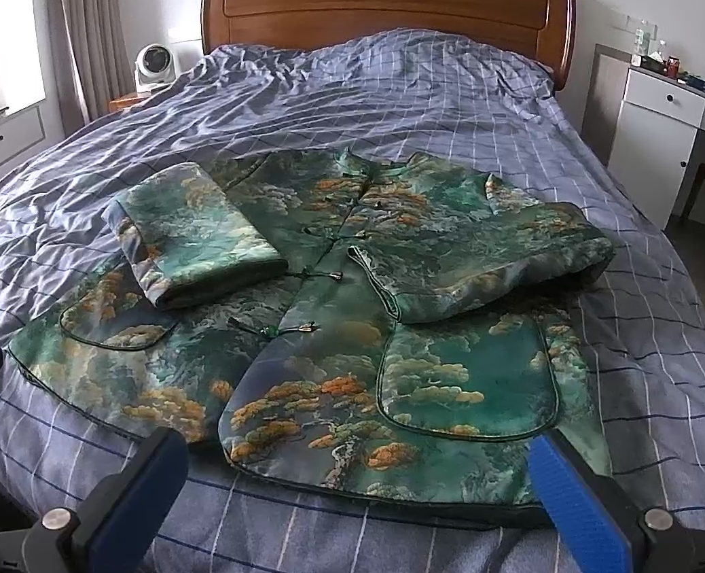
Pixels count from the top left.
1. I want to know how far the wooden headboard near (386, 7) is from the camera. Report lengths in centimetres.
Depth: 165.5 centimetres.
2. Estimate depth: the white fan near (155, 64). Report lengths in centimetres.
202.0 centimetres or so.
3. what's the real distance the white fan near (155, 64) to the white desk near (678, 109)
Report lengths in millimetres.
Looks like 2700 millimetres.
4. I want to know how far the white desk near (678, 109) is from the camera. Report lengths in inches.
49.4 inches.
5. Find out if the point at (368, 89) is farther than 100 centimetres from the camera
yes
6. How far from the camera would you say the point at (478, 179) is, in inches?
Somewhere near 24.9 inches.
